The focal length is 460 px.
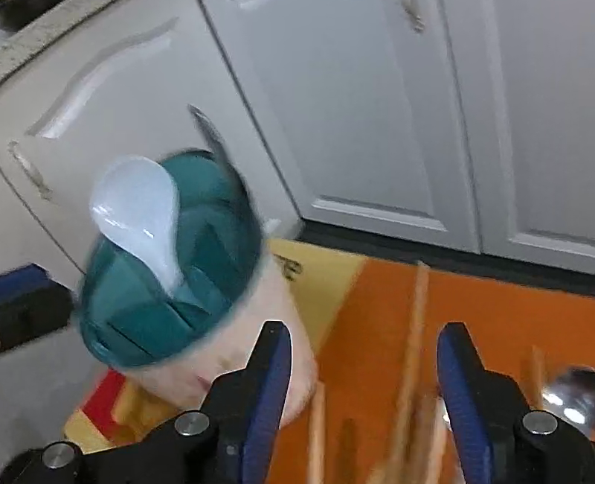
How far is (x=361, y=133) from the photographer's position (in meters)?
0.796

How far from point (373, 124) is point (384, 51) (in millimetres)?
153

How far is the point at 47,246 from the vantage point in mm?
639

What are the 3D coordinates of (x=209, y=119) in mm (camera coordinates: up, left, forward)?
(230, 172, 846)

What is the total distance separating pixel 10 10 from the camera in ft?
2.463

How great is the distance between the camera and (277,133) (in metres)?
0.933

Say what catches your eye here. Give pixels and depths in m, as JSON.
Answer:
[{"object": "teal holder", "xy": [210, 253], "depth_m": 0.275}]

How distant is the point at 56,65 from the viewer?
58.2 centimetres

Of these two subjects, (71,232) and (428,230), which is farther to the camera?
(428,230)

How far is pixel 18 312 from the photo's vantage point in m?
0.141

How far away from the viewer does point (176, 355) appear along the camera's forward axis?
197mm

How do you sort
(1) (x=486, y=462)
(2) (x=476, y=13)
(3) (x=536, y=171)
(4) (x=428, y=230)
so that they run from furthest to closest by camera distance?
(4) (x=428, y=230), (3) (x=536, y=171), (2) (x=476, y=13), (1) (x=486, y=462)

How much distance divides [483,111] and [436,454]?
0.535 meters

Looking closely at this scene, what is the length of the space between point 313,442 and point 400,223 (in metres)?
0.711

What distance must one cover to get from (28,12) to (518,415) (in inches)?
42.32

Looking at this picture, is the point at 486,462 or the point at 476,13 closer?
the point at 486,462

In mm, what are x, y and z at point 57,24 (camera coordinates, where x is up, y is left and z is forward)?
(302, 357, 545)

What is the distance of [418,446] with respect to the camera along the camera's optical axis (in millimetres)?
231
